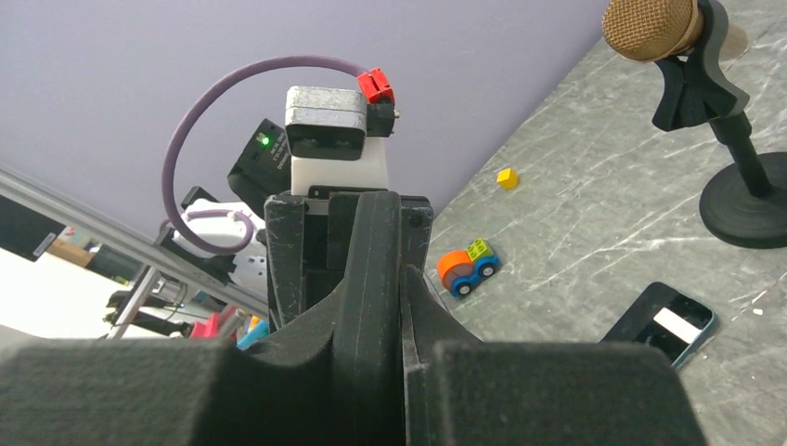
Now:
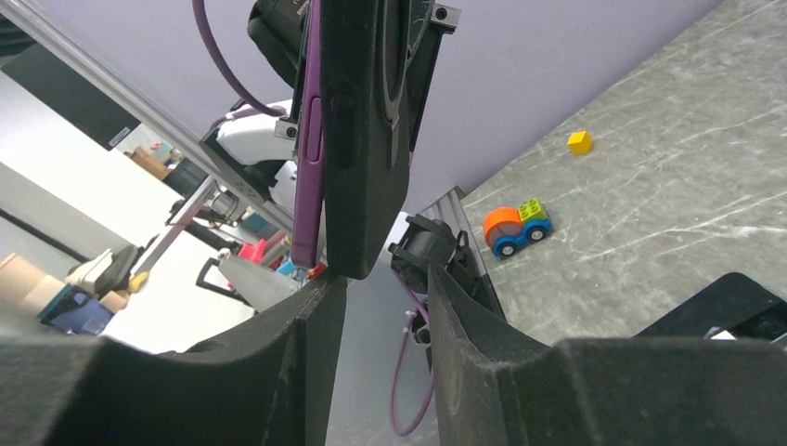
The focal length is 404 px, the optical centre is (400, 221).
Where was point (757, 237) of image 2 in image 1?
[666, 247]
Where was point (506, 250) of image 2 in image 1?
[463, 290]
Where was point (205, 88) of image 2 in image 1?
[139, 183]
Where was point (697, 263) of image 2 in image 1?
[625, 277]
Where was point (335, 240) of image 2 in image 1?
moved
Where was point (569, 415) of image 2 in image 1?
on the gripper
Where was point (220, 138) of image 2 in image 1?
[177, 239]
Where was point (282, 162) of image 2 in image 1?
[236, 249]
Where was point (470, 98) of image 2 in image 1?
[402, 151]
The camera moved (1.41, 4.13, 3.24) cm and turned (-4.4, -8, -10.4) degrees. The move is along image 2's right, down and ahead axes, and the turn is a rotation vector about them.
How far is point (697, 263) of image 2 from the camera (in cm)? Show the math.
In image 1: (625, 277)
Lens distortion: small
Corrected for the turn = (625, 277) rotated by (4.4, 8, 10.4) degrees = (689, 298)
Disparity in y = 298 - 263 = 35 px
Pixels from centre = 298 - 221 = 77 px
Depth = (focal length * move down - pixels from centre * move ahead) / disparity = (404 * 4.13 - 77 * 3.24) / 35 = (1668.52 - 249.48) / 35 = 1419.04 / 35 = 40.5 cm
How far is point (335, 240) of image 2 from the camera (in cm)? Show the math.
In image 1: it moved, so can't triangulate
Estimated depth ~ 11.4 cm
